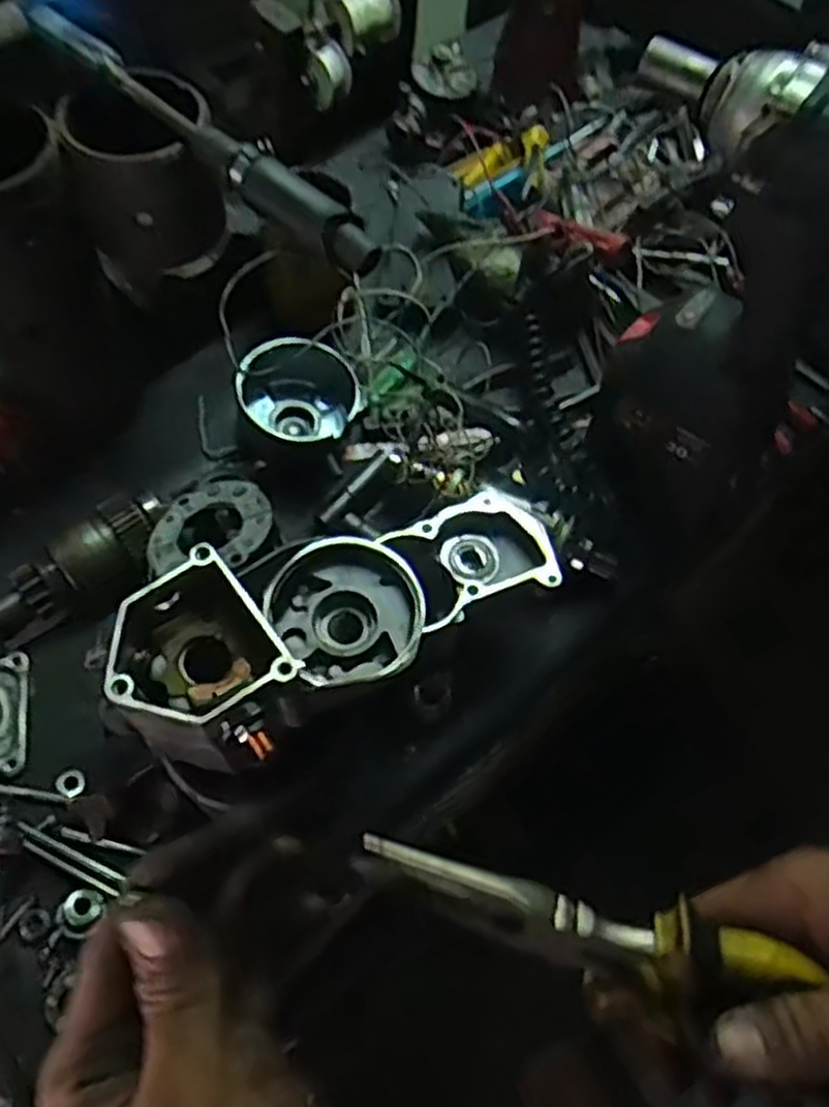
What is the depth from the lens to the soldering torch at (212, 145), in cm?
46.7
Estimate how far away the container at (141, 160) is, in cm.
51.8
